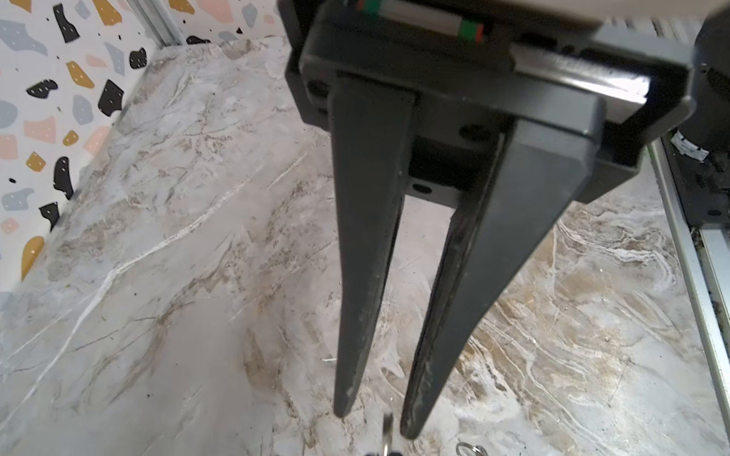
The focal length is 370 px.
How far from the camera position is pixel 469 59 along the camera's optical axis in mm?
85

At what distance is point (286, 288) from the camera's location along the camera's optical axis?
0.382 metres

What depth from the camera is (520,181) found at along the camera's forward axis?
8.1 cm

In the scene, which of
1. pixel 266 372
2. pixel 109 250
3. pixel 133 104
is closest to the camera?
pixel 266 372

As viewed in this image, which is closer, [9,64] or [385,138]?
[385,138]

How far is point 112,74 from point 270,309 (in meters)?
0.509

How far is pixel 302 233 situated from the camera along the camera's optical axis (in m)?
0.416

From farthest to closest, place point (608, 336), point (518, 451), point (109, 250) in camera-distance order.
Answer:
point (109, 250), point (608, 336), point (518, 451)

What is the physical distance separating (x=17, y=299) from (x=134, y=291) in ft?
0.531

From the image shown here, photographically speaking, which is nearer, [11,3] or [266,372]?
[266,372]

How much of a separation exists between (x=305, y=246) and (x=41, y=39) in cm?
46.4

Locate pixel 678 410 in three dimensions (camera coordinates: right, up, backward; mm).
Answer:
(239, -130, -258)

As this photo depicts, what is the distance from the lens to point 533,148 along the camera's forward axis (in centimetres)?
8.0

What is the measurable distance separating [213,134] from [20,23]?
25.9cm

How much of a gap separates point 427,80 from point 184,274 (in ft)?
1.327

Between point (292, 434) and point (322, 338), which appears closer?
point (292, 434)

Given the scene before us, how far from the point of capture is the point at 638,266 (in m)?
0.325

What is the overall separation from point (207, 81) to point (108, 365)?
414 millimetres

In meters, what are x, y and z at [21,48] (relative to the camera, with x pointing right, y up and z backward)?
(-0.439, 0.211, -0.513)

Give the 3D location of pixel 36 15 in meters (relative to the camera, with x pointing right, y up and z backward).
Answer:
(-0.433, 0.260, -0.535)

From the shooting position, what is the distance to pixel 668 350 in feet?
0.925

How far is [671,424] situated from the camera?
10.03 inches

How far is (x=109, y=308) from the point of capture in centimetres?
41.1
